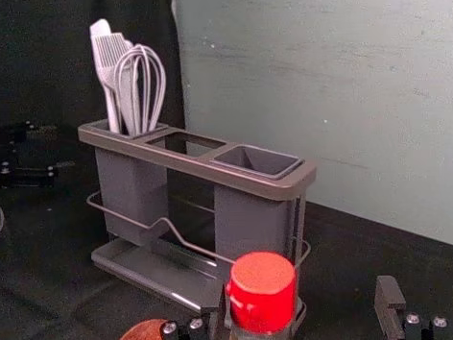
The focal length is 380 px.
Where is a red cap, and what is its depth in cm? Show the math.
Pixel: (261, 284)
Endpoints: (261, 252), (261, 332)
Size in the image = 332 - 252 = 80 px
Real size ≈ 3.5 cm
Distance = focal length × real size / size in the image = 380 × 3.5 / 80 = 16.6 cm
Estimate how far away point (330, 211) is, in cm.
56.3
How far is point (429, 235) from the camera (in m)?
0.805
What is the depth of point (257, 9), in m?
0.847
